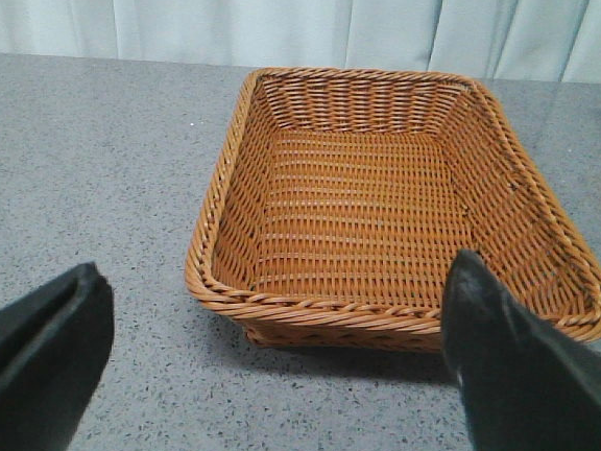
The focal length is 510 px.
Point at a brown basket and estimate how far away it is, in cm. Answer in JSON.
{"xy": [356, 177], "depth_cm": 47.1}
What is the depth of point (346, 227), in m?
0.413
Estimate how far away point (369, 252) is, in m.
0.389
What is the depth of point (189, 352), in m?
0.322
